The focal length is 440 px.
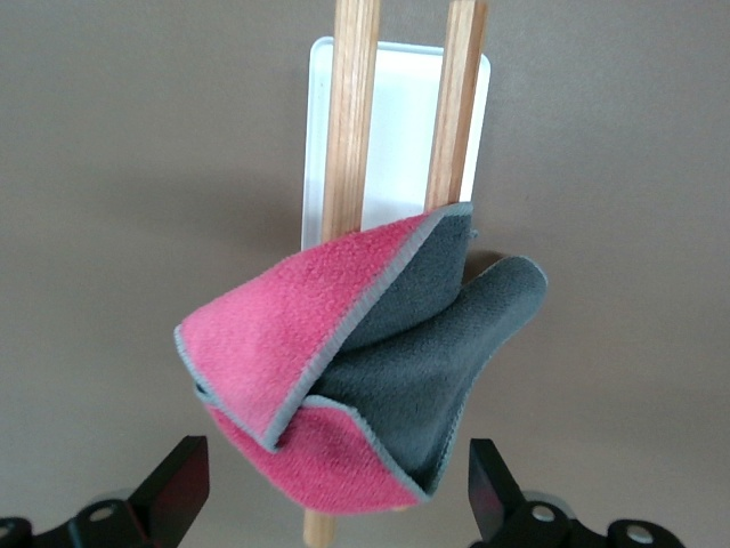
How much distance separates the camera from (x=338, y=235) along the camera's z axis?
162 millimetres

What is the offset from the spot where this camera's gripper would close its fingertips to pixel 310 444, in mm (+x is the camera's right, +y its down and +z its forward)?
(-13, 4, 11)

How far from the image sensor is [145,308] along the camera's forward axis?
12.61 inches

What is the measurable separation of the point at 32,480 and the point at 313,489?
1.100ft

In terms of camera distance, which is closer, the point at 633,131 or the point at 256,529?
the point at 633,131

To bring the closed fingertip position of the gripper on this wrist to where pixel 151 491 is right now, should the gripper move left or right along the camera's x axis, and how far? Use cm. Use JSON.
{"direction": "left", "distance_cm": 4.7}

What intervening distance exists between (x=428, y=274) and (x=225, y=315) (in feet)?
0.277

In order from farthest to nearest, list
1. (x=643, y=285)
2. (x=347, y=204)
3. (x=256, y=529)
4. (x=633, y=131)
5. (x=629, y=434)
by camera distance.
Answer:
1. (x=256, y=529)
2. (x=629, y=434)
3. (x=643, y=285)
4. (x=633, y=131)
5. (x=347, y=204)

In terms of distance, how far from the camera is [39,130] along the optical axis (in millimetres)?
283

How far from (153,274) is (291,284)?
19.1cm

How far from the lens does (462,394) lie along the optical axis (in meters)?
0.204

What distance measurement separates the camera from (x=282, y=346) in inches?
6.46

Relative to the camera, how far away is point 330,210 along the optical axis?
0.525 ft

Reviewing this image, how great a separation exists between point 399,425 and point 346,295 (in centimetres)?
6.2

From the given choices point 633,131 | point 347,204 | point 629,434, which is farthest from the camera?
point 629,434

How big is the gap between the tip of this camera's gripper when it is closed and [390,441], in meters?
0.025

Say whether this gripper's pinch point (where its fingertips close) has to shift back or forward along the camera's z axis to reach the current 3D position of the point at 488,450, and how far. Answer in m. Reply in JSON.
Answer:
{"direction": "back", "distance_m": 0.026}

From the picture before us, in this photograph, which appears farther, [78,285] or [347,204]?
[78,285]

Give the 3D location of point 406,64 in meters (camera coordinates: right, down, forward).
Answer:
(0.022, -0.126, 0.259)

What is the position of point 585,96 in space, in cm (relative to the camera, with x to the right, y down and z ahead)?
(13.2, -11.1, 26.6)

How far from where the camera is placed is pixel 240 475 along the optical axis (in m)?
0.365

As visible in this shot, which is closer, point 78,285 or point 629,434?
point 78,285

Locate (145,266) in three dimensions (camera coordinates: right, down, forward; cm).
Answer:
(-15.7, -0.9, 31.0)

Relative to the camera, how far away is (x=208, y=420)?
1.145 ft

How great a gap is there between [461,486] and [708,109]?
1.039 ft

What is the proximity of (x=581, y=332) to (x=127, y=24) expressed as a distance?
0.356m

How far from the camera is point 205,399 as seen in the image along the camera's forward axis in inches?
7.43
